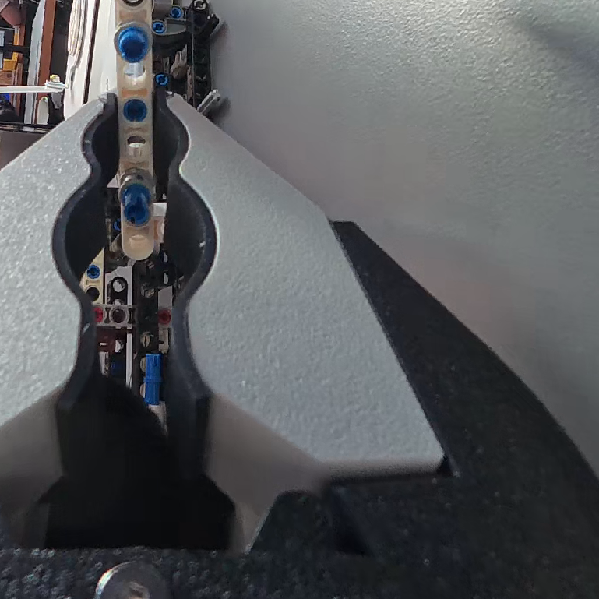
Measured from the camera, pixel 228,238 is 94 millimeters away.
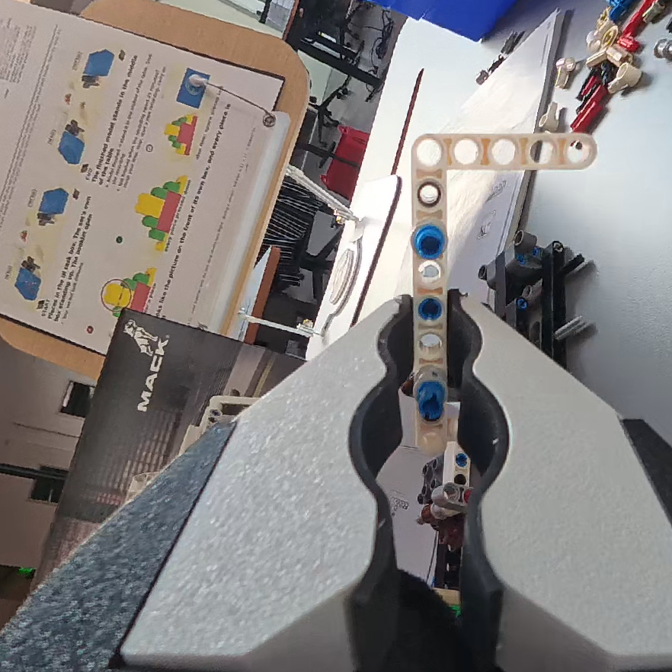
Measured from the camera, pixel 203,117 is 585 millimeters away.
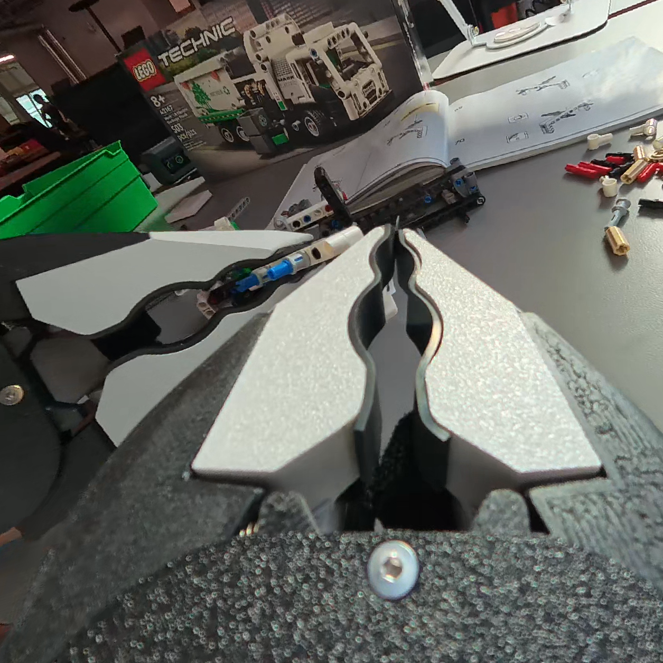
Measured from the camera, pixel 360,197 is 350 millimeters away.
